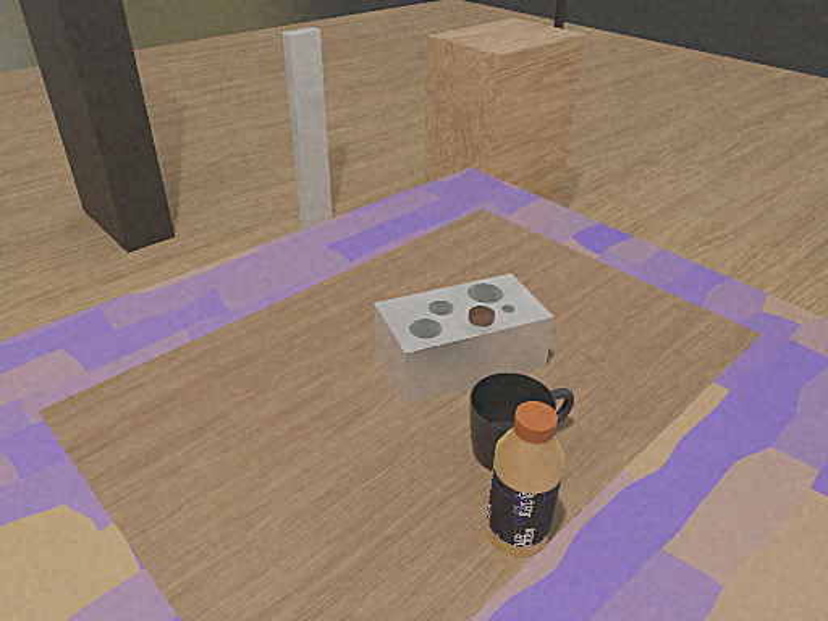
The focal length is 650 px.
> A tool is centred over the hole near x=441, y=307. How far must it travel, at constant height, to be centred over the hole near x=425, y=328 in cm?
Roughly 4.0 centimetres.
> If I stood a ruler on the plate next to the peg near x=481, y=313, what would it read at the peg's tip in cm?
Roughly 0.7 centimetres.
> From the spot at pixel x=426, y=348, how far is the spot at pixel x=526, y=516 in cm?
Roughly 19.8 centimetres.
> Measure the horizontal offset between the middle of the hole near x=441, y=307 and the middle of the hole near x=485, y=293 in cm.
Roughly 5.7 centimetres.
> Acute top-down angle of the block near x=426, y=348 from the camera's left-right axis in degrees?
Roughly 22 degrees.
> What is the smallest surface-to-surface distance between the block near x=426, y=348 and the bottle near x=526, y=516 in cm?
Roughly 14.8 centimetres.
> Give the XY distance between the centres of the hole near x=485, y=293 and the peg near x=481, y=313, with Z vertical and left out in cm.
Roughly 4.9 centimetres.
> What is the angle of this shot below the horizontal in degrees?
Roughly 35 degrees.
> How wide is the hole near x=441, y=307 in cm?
Roughly 2.7 centimetres.
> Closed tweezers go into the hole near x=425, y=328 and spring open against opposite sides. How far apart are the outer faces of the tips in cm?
Roughly 3.3 centimetres.
